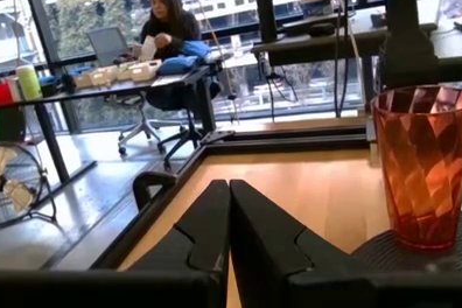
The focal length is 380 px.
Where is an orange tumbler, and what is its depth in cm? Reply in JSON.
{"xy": [422, 114], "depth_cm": 34.0}
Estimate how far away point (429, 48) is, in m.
0.562
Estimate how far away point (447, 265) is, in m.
0.367
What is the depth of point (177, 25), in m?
2.772
